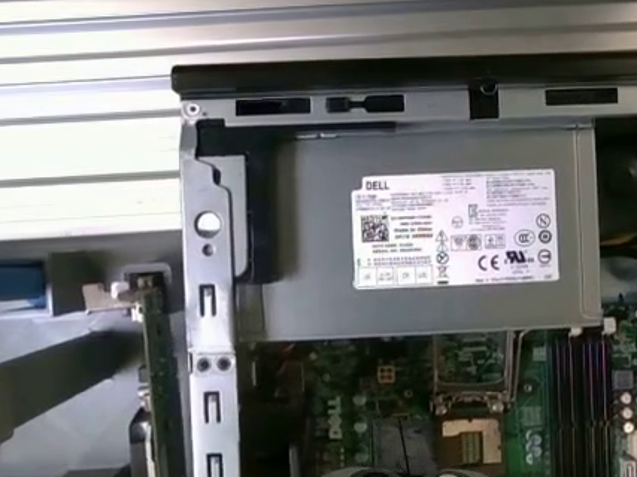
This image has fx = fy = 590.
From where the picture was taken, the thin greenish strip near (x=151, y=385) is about 30.4 centimetres away.
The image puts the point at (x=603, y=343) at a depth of 34.9 centimetres.
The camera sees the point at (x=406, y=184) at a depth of 22.3 centimetres.
